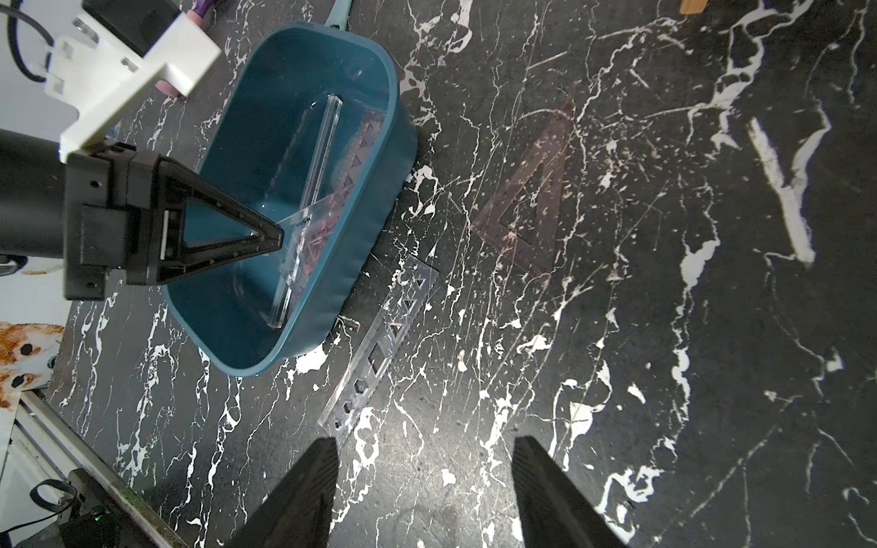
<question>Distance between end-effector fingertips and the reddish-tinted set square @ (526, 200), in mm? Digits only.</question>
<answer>181</answer>
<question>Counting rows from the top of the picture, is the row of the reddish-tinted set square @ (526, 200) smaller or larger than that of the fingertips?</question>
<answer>smaller</answer>
